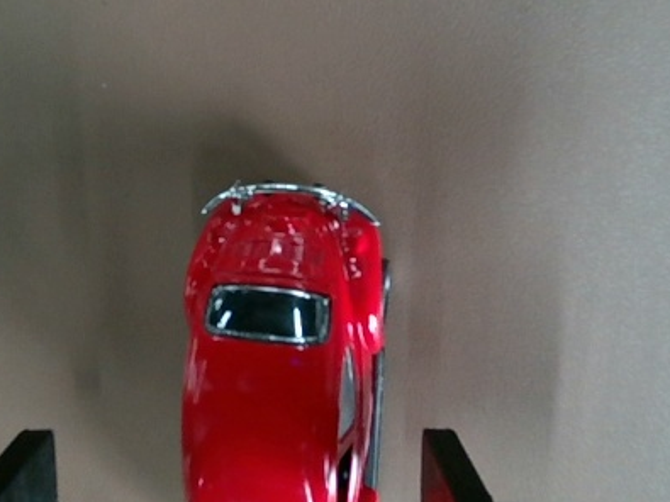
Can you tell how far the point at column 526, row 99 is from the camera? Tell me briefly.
Around 143 millimeters.

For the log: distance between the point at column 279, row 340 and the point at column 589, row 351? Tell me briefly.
Around 73 millimeters, point to point.

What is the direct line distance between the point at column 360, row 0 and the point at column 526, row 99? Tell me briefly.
Close to 42 millimeters.

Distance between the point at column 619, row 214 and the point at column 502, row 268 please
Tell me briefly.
27 millimeters or so.

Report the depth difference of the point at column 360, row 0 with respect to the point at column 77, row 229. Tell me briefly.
Looks like -27 millimeters.

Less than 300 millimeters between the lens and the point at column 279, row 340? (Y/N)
Y

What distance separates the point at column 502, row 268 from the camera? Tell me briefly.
155 millimeters, roughly.

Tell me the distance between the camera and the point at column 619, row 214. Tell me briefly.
Approximately 147 millimeters.

